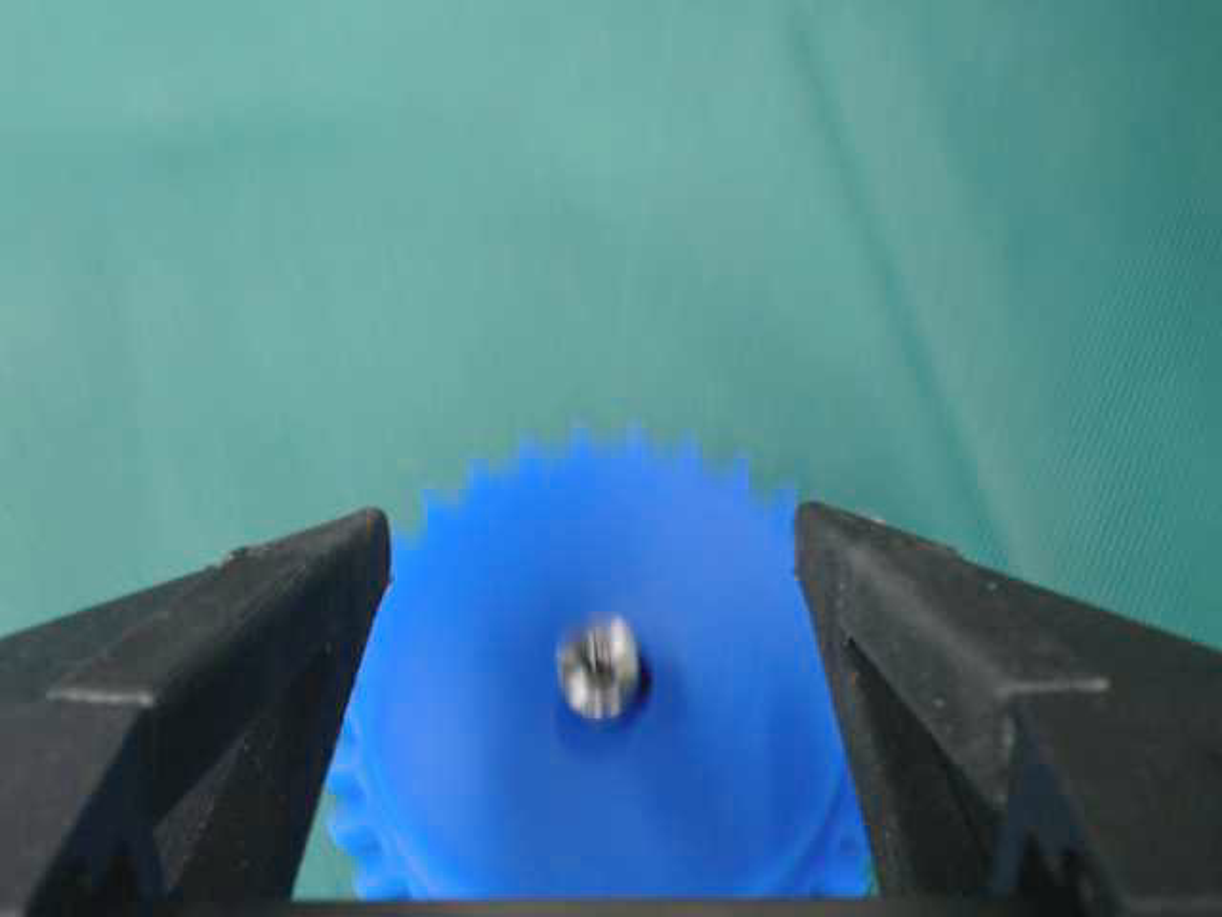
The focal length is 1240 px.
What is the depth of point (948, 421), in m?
0.231
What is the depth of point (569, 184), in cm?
25.3
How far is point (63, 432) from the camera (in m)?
0.238
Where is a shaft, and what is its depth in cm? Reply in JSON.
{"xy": [598, 665], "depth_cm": 16.3}
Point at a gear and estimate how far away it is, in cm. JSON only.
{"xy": [480, 763], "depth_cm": 16.2}
